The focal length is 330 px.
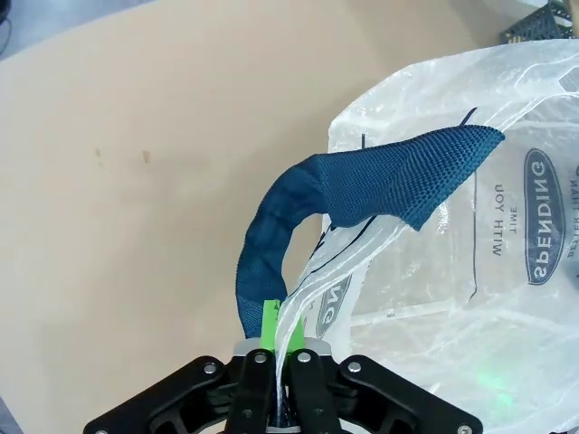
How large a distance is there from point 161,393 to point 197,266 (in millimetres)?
289

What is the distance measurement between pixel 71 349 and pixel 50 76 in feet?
1.164

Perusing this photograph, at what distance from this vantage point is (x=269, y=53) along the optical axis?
365mm

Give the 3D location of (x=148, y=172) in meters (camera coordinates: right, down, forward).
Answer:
(-0.153, -0.059, 0.352)

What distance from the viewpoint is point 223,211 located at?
0.368m

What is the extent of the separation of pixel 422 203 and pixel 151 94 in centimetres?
35.1

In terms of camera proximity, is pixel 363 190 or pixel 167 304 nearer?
pixel 363 190

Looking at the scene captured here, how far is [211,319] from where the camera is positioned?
0.367 m

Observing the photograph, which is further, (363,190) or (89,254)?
(89,254)

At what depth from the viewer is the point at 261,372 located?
93 millimetres

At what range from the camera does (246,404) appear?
77 mm

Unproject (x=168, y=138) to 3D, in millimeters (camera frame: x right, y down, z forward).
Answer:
(-131, -98, 355)

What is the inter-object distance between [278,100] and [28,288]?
1.302 ft

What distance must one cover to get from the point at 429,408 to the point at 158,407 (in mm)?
75

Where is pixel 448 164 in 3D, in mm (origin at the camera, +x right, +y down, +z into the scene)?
(55, -20, 97)

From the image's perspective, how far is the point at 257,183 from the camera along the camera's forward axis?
1.224 ft

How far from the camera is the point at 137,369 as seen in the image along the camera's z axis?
1.160ft

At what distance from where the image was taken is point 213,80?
36.0 cm

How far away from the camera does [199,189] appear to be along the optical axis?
1.192 ft

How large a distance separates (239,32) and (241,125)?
0.124 meters

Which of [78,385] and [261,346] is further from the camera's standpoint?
[78,385]
